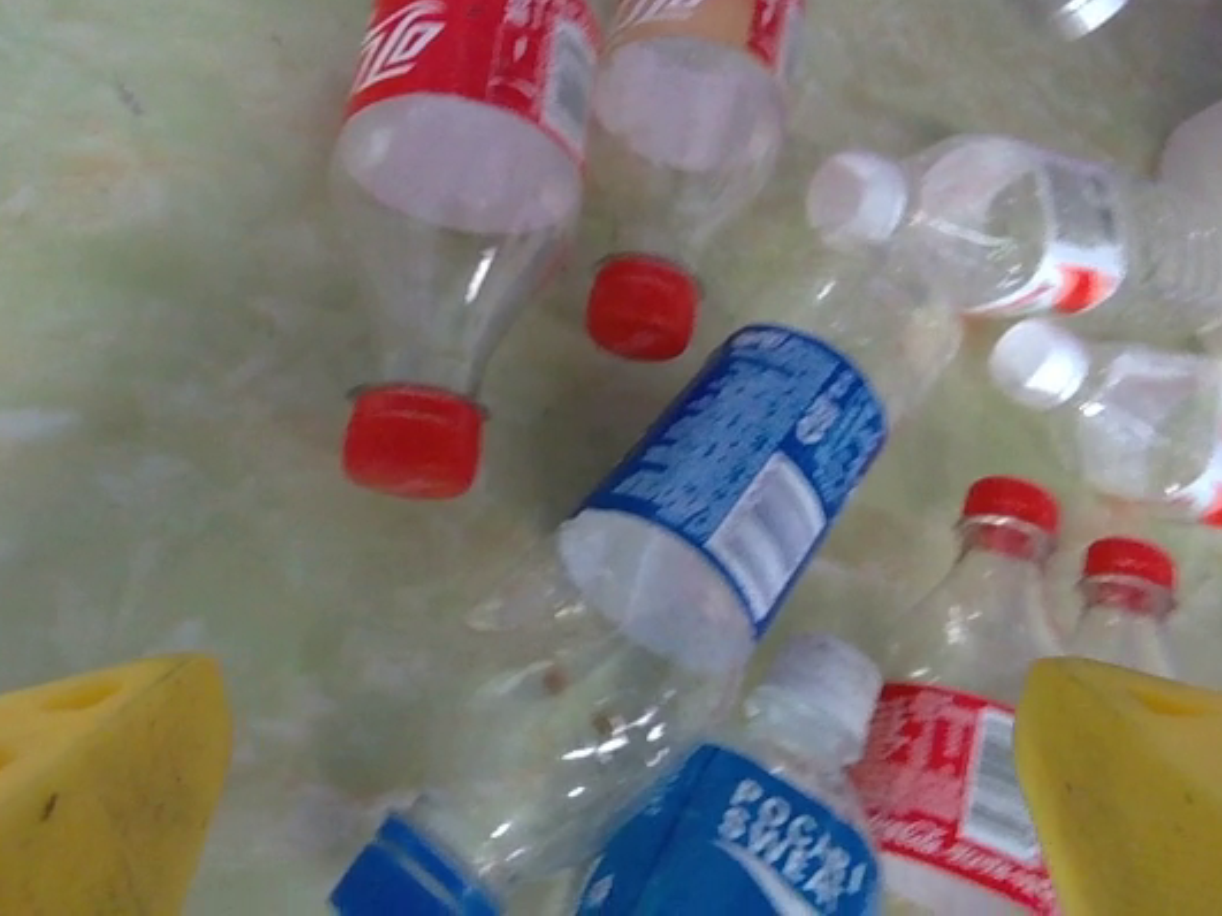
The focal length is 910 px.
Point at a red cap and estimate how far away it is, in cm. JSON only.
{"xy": [413, 438], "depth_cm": 19.4}
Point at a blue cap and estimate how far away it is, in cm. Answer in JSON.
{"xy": [396, 875], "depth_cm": 16.3}
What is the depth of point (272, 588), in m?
0.208
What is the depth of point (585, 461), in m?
0.261
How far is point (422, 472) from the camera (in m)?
0.194
